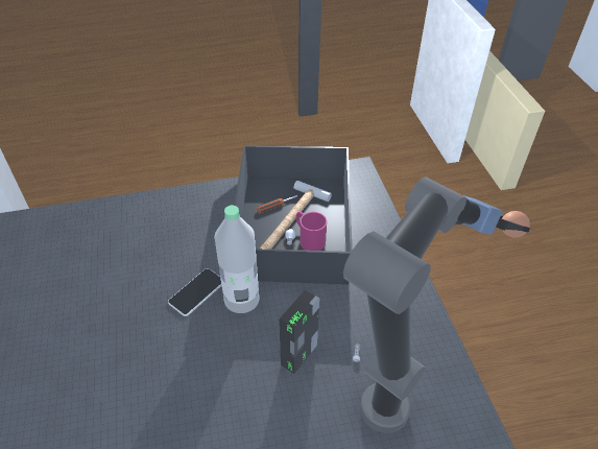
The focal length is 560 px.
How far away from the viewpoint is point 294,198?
1641 millimetres

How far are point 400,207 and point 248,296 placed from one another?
1.570 metres

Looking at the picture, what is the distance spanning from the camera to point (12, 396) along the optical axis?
47.34 inches

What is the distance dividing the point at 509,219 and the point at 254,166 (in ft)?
2.459

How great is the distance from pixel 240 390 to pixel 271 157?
0.704m

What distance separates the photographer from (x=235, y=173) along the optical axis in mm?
2919

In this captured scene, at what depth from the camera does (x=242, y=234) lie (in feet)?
3.916

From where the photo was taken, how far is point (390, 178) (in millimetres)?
2898

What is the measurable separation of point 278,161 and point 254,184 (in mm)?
102

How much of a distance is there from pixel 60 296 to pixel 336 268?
2.315ft

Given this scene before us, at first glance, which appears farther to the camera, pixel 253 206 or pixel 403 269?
pixel 253 206

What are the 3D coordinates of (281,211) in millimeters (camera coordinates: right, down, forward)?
(-51, -37, 1605)

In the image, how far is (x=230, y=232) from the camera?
1.184 meters

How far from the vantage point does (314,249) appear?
1492mm

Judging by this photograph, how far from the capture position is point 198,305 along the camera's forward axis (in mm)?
1374

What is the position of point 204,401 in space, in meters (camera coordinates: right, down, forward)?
(-0.206, 0.384, 1.204)

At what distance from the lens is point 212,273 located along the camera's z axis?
144.1cm

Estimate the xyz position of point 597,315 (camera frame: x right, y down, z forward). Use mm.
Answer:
(1183, 364, 2330)

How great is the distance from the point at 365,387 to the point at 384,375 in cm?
21.7
